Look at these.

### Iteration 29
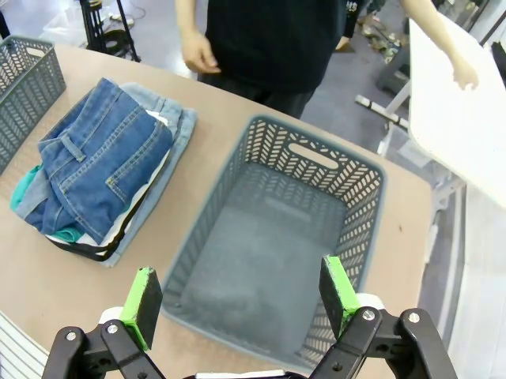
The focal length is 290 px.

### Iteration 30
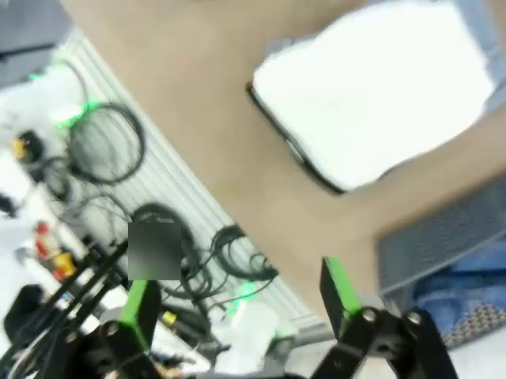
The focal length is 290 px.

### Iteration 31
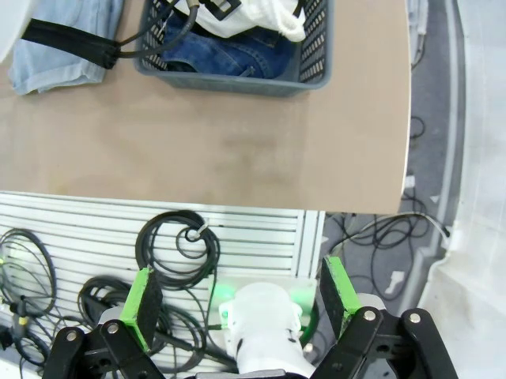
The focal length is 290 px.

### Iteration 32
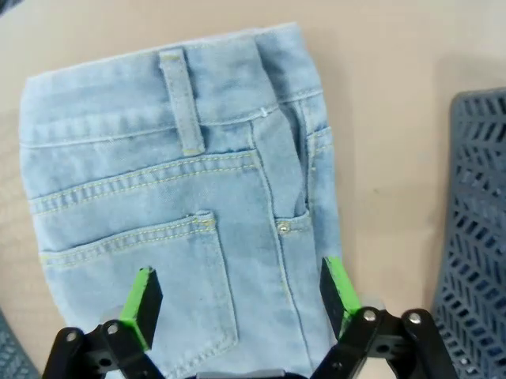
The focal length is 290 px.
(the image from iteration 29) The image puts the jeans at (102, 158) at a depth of 0.368 meters.
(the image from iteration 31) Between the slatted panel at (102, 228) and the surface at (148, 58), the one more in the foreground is the surface at (148, 58).
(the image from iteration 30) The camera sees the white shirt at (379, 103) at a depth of 0.300 meters.
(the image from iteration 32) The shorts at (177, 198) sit 0.164 meters from the camera.
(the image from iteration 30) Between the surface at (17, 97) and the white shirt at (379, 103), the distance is 0.659 meters.
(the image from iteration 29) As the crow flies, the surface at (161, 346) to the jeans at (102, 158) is 0.286 meters.
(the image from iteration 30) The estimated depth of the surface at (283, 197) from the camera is 0.444 meters.
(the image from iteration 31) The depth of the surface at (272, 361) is 0.377 meters.
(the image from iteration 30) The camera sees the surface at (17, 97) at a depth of 0.431 meters.
